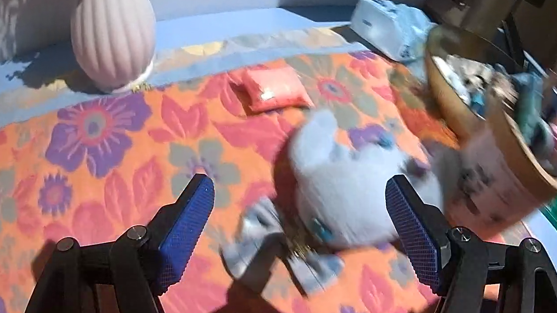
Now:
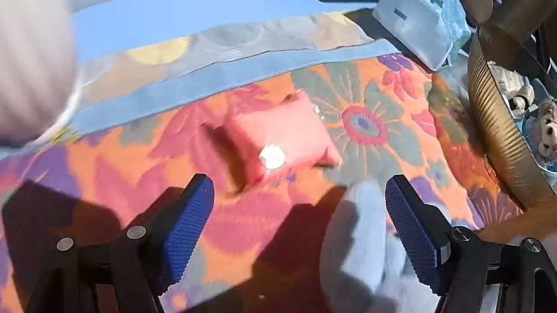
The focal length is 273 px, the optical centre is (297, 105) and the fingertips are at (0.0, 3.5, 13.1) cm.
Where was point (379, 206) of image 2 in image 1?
[331, 122]
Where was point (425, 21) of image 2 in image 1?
[386, 26]
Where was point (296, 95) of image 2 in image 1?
[285, 66]
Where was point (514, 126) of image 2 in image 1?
[456, 93]
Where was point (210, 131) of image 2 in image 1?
[233, 85]
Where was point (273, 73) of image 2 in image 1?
[273, 58]
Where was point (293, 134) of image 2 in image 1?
[280, 82]
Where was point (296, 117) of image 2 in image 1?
[282, 74]
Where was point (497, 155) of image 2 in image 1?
[448, 116]
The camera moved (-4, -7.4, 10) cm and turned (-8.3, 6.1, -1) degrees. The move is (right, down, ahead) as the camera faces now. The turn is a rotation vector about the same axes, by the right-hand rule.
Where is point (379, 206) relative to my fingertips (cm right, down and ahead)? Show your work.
Same point in image 1: (331, 122)
Lens distortion: small
Corrected for the turn = (331, 122) rotated by (8.3, -6.1, 1) degrees = (302, 83)
Disparity in y = 83 - 206 = -123 px
Pixels from centre = 83 - 105 = -22 px
Depth = (focal length * move down - pixels from centre * move ahead) / disparity = (273 * (-7.4) - (-22) * 10) / (-123) = (-2020.2 - (-220)) / (-123) = -1800.2 / (-123) = 14.6 cm
Right of the camera: about 4.8 cm
Down from the camera: about 5.9 cm
Offset = (right, down, depth) - fingertips = (4.8, 5.9, 14.6) - (0.0, 3.5, 13.1) = (4.8, 2.4, 1.5) cm
Between the fingers? no
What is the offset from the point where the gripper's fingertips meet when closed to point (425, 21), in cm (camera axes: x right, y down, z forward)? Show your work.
Same point in image 1: (386, 26)
Lens distortion: too large to triangulate
Depth by eye: about 23.4 cm
Right of the camera: about 12.4 cm
Down from the camera: about -8.1 cm
Offset = (right, down, depth) - fingertips = (12.4, -8.1, 23.4) - (0.0, 3.5, 13.1) = (12.4, -11.6, 10.3) cm
Between the fingers? no
